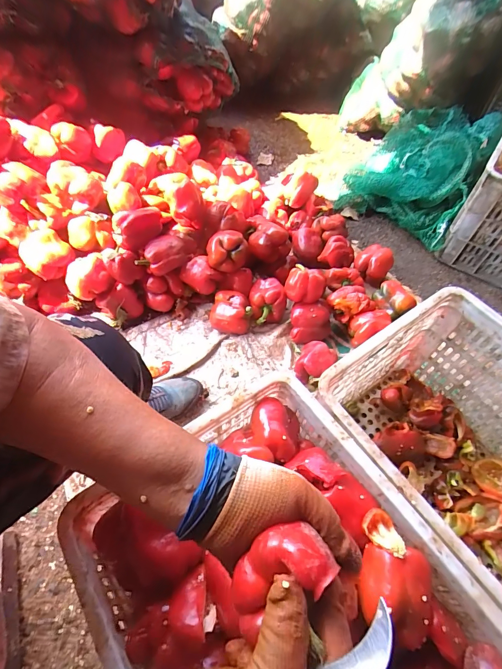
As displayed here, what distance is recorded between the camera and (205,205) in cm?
90.6

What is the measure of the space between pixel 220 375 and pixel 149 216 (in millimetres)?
411

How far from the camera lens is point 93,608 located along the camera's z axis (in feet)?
1.22

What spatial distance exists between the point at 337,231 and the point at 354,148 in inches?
24.83

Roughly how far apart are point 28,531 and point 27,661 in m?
0.19

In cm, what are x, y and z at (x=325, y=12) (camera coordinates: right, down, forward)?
(28.6, -123.1, 136.5)

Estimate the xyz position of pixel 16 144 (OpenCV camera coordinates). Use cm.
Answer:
(-55.8, -45.4, 85.1)

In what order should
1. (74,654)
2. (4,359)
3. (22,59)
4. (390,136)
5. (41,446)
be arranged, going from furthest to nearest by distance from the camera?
(390,136), (22,59), (74,654), (41,446), (4,359)

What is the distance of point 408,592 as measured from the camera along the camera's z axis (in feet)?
1.26

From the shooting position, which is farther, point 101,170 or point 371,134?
point 371,134

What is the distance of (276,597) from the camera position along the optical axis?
0.23m

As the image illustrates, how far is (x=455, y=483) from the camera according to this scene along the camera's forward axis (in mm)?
686

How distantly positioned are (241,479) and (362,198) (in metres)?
1.11

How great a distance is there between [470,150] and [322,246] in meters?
0.54

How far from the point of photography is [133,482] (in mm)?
270

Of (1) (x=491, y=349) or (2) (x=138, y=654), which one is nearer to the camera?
(2) (x=138, y=654)

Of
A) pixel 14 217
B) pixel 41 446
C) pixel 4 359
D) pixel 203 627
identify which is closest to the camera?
pixel 4 359

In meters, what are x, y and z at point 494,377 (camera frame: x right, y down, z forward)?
(0.452, 0.079, 0.663)

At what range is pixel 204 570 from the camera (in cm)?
41.8

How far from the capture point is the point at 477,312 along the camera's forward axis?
63.0 cm

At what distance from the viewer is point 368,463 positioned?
0.47 meters

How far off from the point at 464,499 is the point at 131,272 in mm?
844

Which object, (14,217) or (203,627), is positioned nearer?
(203,627)
